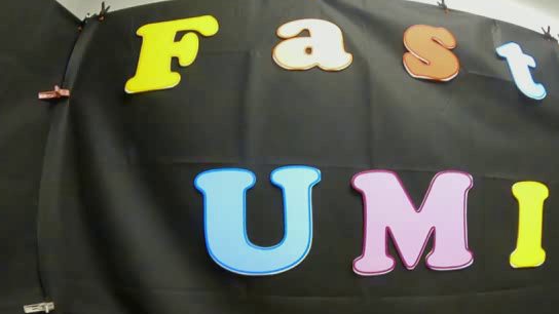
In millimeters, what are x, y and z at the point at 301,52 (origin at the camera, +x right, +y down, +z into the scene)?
(62, -362, 962)

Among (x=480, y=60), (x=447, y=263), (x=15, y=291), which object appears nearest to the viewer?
(x=15, y=291)

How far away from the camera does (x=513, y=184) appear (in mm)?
836

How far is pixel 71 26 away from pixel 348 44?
3.340ft

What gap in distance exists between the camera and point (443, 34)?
97.3 centimetres

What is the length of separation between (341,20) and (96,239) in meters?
1.059

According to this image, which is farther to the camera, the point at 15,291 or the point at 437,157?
the point at 437,157

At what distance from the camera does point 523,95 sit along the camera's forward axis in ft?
2.978

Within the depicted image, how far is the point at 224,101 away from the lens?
92.7 cm

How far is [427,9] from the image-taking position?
1.003m

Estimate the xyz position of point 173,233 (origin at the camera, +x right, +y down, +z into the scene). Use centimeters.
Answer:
(-28.6, 22.1, 83.2)

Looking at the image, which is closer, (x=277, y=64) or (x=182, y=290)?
(x=182, y=290)

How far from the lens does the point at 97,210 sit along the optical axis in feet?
2.761

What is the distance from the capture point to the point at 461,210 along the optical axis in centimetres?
82.1

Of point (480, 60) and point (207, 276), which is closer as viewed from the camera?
point (207, 276)

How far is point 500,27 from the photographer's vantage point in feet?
3.229

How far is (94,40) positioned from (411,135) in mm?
1140

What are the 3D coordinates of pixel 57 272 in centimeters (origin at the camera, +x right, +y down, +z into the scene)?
(-65.3, 33.5, 74.8)

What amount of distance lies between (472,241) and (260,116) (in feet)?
2.347

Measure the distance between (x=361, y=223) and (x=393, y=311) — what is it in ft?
0.966

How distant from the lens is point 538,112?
35.14 inches

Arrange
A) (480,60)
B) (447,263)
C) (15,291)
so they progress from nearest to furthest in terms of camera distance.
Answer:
(15,291)
(447,263)
(480,60)

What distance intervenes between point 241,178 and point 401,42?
69.3 cm
